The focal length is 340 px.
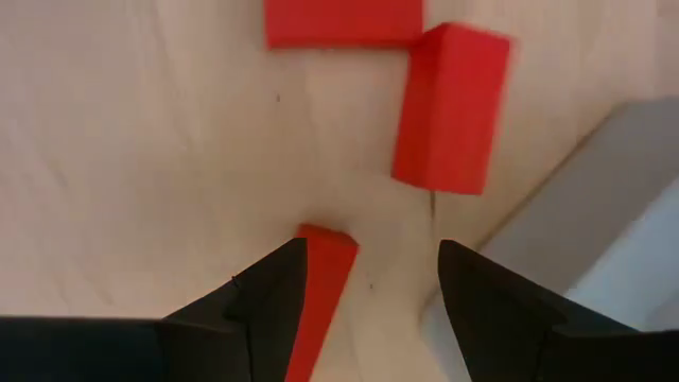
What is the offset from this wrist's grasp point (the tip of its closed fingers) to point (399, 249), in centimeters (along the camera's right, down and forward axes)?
(1.9, 0.9, 6.6)

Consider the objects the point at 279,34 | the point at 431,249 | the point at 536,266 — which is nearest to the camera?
the point at 279,34

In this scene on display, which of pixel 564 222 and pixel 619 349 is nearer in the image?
pixel 619 349

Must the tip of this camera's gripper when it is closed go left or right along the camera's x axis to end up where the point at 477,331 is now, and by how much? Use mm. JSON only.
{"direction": "right", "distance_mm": 21}

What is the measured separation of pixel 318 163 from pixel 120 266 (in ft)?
0.314

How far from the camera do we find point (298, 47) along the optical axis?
0.145m

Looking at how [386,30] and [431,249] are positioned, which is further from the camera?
[431,249]

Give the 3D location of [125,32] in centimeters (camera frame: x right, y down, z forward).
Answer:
(-8.3, -6.2, 13.0)

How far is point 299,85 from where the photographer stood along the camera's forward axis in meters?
0.150

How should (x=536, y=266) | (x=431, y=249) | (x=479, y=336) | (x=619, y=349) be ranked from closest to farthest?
(x=619, y=349) → (x=479, y=336) → (x=536, y=266) → (x=431, y=249)

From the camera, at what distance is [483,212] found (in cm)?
18.5

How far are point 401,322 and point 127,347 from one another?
0.547ft

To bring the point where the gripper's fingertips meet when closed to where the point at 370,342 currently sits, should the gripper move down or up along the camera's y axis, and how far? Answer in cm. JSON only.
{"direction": "down", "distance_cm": 5.9}

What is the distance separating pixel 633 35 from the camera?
19.2 cm

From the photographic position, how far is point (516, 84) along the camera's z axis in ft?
0.585

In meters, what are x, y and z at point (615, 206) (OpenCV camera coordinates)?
(0.117, 0.005, 0.145)

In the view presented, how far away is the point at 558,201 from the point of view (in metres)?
0.172

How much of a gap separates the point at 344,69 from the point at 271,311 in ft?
0.384

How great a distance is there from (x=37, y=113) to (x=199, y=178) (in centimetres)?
6.2

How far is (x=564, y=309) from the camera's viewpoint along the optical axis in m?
0.062

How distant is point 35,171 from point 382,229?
0.481 ft

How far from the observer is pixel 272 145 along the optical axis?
15.1 centimetres

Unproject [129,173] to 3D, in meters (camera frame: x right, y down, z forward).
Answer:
(-0.087, -0.008, 0.139)

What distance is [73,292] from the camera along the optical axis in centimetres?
14.2

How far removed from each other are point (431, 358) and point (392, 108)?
139mm

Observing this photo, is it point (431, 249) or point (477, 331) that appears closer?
point (477, 331)

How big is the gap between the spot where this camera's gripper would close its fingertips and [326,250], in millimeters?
42
